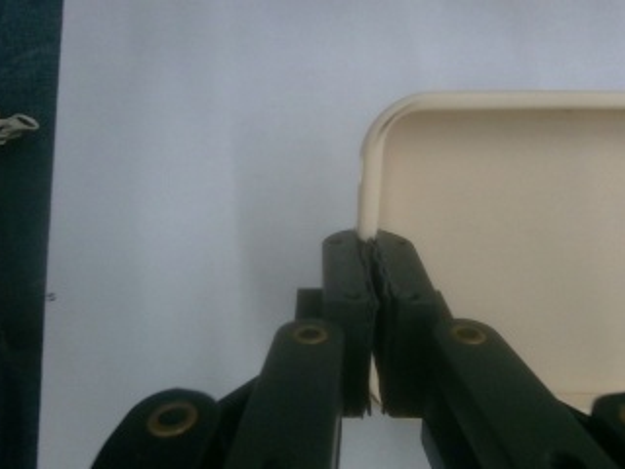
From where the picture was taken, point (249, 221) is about 17.6cm away.
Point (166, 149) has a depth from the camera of 17.7cm.
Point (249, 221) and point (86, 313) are 6.9cm apart.
